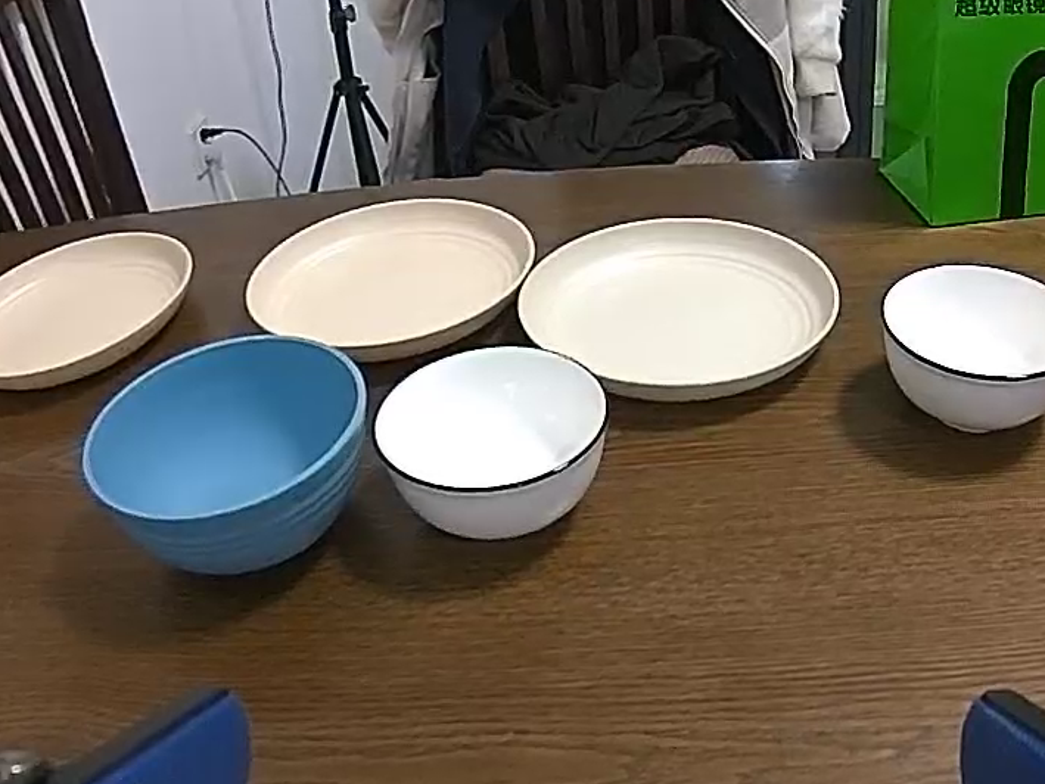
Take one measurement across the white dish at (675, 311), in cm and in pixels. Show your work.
Physical span: about 19.7 cm
Edge pixels: (519, 309), (837, 309)
Span in pixels = 837 - 519 = 318 px
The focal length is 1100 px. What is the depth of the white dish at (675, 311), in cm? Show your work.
Depth = focal length * physical span / span in pixels = 1100 * 19.7 / 318 = 68.1 cm
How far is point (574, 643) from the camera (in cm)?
49.5
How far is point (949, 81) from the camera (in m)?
0.720
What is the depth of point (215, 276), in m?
0.795
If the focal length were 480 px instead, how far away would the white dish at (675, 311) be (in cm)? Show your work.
Depth = focal length * physical span / span in pixels = 480 * 19.7 / 318 = 29.7 cm
